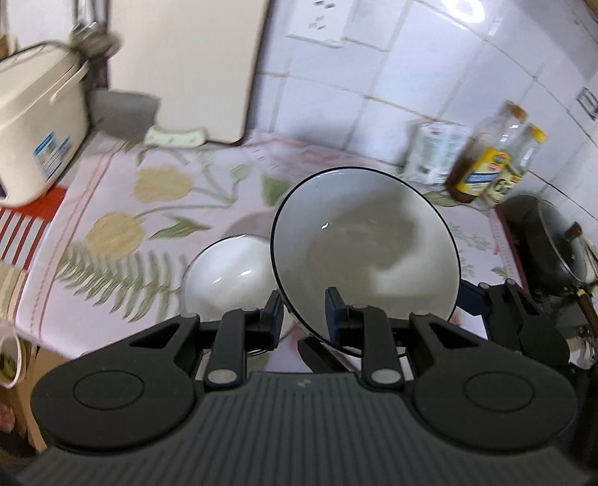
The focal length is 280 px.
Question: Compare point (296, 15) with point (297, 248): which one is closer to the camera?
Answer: Point (297, 248).

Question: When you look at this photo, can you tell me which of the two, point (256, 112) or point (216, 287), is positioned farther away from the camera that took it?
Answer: Point (256, 112).

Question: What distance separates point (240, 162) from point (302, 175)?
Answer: Approximately 4.2 inches.

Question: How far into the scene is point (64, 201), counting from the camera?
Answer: Approximately 12.8 inches.

